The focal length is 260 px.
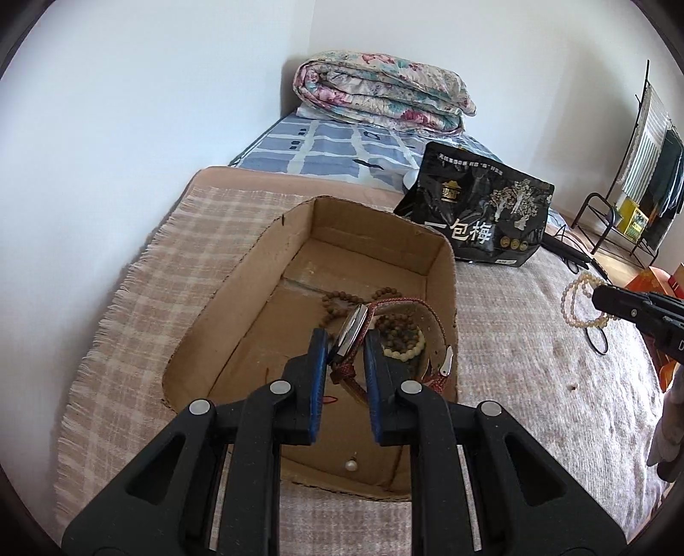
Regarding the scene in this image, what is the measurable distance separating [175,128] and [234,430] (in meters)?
0.42

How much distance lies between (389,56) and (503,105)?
3.043 ft

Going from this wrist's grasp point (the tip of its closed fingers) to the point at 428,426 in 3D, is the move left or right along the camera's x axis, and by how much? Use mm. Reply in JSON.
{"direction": "right", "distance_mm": 24}

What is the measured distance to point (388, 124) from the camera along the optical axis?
3.087 ft

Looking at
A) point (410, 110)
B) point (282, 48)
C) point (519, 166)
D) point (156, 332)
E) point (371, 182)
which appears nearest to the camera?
point (156, 332)

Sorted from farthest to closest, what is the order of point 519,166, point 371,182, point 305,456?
point 519,166 > point 371,182 > point 305,456

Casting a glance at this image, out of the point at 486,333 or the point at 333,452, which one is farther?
the point at 486,333

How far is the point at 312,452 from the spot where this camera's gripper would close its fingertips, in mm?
103

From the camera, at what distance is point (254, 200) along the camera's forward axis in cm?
38.5

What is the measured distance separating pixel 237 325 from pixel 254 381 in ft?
0.16

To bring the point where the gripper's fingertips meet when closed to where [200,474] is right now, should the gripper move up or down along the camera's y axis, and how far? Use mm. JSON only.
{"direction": "down", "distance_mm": 16}

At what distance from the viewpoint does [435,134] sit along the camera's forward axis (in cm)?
96.7

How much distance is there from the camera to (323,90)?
826 millimetres

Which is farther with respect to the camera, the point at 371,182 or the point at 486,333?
the point at 371,182

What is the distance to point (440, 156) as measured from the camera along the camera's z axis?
270 millimetres

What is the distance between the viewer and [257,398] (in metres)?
0.07

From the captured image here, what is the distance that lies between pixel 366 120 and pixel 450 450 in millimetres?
1085

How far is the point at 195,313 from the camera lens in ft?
0.75

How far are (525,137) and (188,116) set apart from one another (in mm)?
1884

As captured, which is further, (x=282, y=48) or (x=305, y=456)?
(x=282, y=48)

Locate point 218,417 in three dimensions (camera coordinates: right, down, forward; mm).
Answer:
(-40, 47, 67)

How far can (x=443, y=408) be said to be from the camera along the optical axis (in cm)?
6.7

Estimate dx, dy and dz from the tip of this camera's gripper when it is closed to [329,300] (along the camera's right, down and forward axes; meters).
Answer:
(-0.013, -0.004, 0.126)

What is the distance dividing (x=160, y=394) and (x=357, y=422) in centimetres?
16.3

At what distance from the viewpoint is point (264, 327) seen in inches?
9.02

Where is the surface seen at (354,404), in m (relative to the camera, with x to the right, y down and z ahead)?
(0.009, 0.107, 0.189)

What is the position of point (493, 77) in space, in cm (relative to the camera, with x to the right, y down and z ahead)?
(89.9, -114.5, 106.0)
